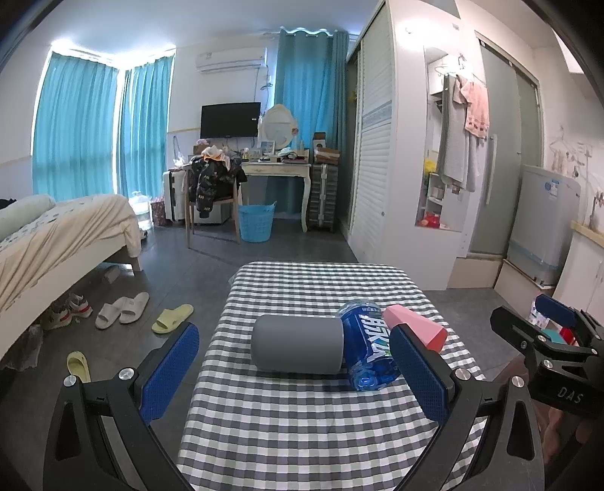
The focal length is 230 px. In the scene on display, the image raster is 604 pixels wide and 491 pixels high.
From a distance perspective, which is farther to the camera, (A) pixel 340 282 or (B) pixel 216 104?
(B) pixel 216 104

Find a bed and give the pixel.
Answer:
(57, 241)

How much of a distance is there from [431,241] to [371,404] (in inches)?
52.23

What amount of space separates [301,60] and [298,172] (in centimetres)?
152.2

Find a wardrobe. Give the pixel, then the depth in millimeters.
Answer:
(381, 151), 1284 millimeters

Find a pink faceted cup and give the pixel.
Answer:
(415, 327)

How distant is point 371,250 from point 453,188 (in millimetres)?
698

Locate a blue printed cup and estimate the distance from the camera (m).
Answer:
(368,349), 0.227 m

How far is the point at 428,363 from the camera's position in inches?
2.77

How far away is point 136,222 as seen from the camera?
134.0cm

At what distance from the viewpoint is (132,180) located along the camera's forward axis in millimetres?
2719

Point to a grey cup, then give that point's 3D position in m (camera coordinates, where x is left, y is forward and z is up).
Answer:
[298,345], at (-0.005, 0.242, -0.094)

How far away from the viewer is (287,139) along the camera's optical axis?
2377mm

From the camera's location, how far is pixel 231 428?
0.622ft

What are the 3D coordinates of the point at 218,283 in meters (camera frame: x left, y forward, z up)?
(0.478, 1.416, -0.152)

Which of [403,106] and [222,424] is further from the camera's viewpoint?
[403,106]

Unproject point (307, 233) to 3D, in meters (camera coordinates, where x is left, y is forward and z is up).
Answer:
(-0.137, 2.400, 0.267)

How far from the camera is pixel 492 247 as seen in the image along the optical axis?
131.8 cm

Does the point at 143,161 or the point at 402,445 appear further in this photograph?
the point at 143,161

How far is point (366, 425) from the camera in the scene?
0.645 ft

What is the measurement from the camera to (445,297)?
1.336 meters

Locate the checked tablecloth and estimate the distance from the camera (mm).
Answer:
(302, 416), 212 mm

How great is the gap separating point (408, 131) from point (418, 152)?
0.130 m
